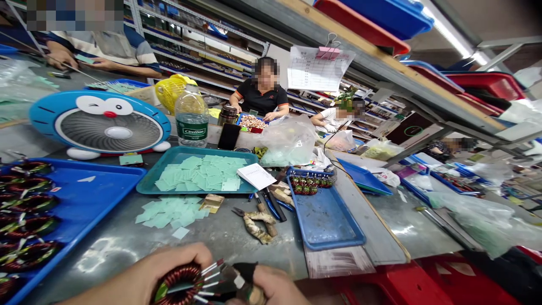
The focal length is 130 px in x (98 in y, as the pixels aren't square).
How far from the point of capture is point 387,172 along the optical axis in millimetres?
939

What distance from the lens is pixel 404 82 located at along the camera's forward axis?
340 millimetres

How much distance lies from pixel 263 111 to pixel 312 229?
1189 mm

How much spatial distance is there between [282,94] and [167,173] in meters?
1.147

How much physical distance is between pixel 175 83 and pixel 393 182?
1.445 m

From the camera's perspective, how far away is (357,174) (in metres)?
0.858

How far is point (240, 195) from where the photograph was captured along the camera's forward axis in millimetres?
471

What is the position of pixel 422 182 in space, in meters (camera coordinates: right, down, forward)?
(1.114, 0.321, 1.029)

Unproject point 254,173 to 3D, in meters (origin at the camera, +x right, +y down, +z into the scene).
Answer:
(-0.089, 0.111, 0.507)

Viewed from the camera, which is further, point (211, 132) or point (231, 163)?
point (211, 132)

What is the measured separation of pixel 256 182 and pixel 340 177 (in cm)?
41.9

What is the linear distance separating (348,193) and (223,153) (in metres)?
0.595

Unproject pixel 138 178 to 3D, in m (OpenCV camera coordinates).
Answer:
(-0.395, 0.104, 0.379)

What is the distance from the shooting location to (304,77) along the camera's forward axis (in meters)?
0.297

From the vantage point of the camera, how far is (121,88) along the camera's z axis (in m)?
0.678

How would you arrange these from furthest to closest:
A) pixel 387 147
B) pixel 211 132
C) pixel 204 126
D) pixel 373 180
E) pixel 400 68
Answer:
1. pixel 387 147
2. pixel 373 180
3. pixel 211 132
4. pixel 204 126
5. pixel 400 68

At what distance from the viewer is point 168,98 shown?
571 mm

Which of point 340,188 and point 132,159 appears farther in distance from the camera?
point 340,188

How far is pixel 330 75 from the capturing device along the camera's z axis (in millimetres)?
303

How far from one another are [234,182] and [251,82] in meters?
1.180

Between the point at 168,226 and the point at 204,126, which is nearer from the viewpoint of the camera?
the point at 168,226

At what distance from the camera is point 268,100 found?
1.202 metres

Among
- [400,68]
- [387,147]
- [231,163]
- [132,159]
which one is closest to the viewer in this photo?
[400,68]
